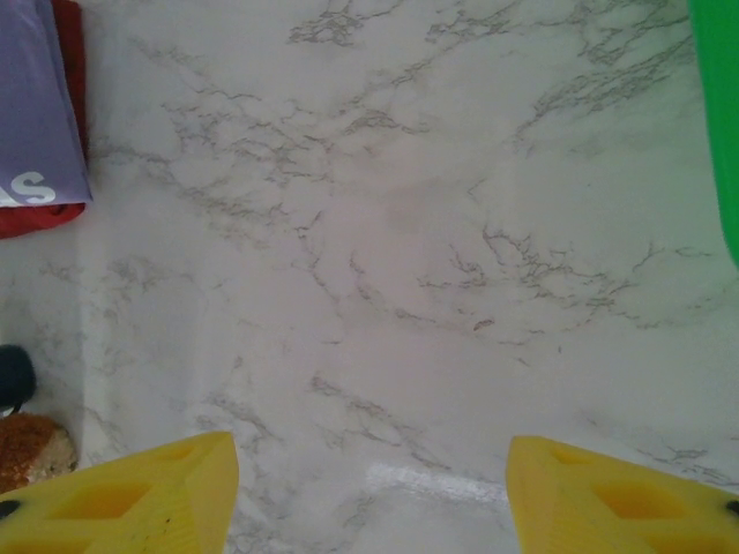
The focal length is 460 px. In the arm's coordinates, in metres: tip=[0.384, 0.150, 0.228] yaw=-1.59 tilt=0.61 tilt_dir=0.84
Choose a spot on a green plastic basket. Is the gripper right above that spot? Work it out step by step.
Green plastic basket: at (714, 17)
Where the gripper would land: (537, 325)
Gap right in the picture ≈ 0.071 m
Gap up in the picture ≈ 0.122 m
Picture right, in the arm's axes = (cos(yaw), sin(yaw)) = (cos(-1.59), sin(-1.59)) = (-0.019, -1.000)
Picture up, in the arm's axes = (-sin(yaw), cos(yaw)) = (1.000, -0.019)
Move = gap right × picture right + gap up × picture up = 0.071 × (-0.019, -1.000) + 0.122 × (1.000, -0.019) = (0.121, -0.073) m
Target = tip + move = (0.384, 0.150) + (0.121, -0.073) = (0.505, 0.077) m
Length of the move = √(0.121² + (-0.073)²) = 0.141 m
Lined up (within 0.02 m)? 0.141 ≥ 0.02, so no
